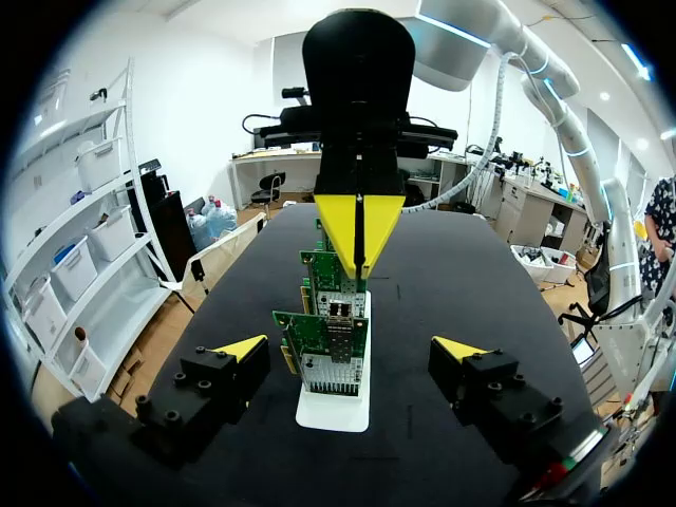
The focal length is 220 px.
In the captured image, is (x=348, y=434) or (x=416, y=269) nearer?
(x=348, y=434)

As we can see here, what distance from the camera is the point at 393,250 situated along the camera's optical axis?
0.494 m

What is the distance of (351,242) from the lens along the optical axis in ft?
0.358

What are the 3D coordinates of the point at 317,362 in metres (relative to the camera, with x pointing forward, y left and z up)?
(0.164, 0.025, -0.084)

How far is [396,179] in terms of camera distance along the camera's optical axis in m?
0.117

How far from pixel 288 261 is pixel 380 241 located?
1.233 ft

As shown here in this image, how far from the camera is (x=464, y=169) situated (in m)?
2.442

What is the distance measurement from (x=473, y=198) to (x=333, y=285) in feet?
9.053

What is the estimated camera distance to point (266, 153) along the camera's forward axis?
2.457m

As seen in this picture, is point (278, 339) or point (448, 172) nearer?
point (278, 339)

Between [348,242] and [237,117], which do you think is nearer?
[348,242]

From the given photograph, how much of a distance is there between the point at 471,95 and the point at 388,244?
3.066 m

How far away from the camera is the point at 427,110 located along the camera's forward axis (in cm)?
229.8

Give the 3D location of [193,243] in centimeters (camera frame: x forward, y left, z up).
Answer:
(147.9, 124.8, 12.1)

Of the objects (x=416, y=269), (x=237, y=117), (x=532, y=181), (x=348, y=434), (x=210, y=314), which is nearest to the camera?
(x=348, y=434)

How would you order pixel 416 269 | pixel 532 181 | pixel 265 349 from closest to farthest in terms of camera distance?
pixel 265 349 → pixel 416 269 → pixel 532 181

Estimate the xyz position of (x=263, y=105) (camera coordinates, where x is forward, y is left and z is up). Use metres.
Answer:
(2.504, 1.239, 2.238)

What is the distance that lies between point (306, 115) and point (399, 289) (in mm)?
322

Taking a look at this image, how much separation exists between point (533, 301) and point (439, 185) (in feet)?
8.091

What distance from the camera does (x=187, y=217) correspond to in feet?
4.958

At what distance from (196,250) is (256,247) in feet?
4.867

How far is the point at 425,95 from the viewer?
7.187 feet

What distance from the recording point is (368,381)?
239 millimetres
